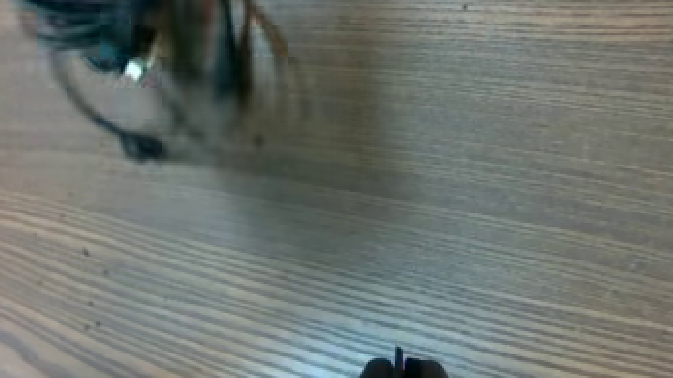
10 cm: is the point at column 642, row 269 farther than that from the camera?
Yep
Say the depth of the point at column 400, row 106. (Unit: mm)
~311 mm
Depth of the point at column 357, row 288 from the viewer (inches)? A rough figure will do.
~13 in
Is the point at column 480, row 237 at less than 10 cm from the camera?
Nope
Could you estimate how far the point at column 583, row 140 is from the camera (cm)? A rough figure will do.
~26 cm
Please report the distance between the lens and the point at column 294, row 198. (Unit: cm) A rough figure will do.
~36 cm
